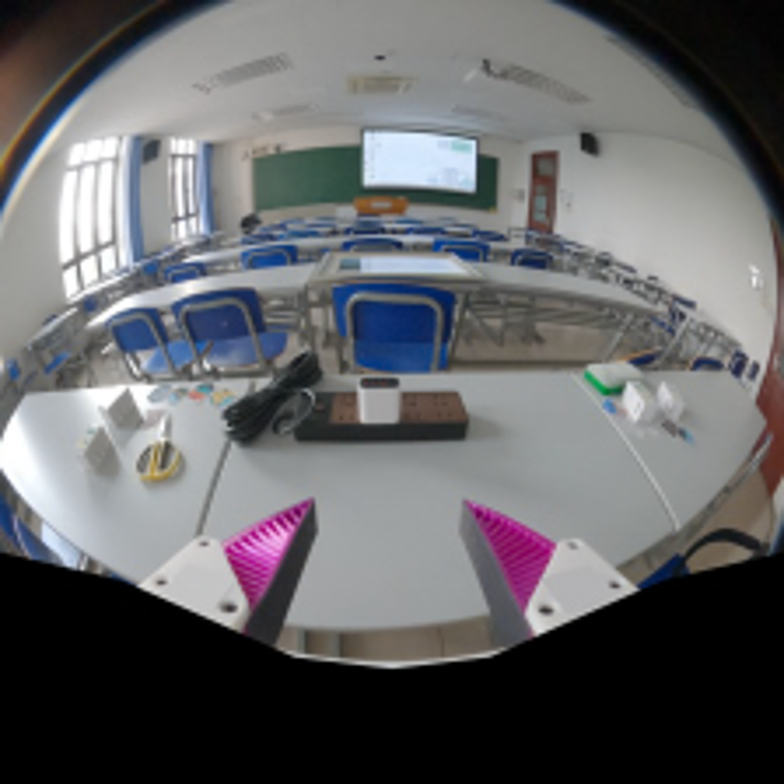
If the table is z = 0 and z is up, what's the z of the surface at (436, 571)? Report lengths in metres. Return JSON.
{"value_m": 0.000}
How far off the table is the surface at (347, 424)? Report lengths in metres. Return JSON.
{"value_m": 0.028}
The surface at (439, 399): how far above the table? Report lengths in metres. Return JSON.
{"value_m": 0.029}
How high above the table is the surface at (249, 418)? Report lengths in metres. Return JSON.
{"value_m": 0.035}
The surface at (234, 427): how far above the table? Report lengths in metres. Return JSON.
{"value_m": 0.033}
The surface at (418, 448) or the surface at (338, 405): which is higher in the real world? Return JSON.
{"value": "surface at (338, 405)"}
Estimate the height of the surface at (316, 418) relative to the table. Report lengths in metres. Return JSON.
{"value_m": 0.030}
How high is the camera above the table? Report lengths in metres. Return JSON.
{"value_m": 0.283}
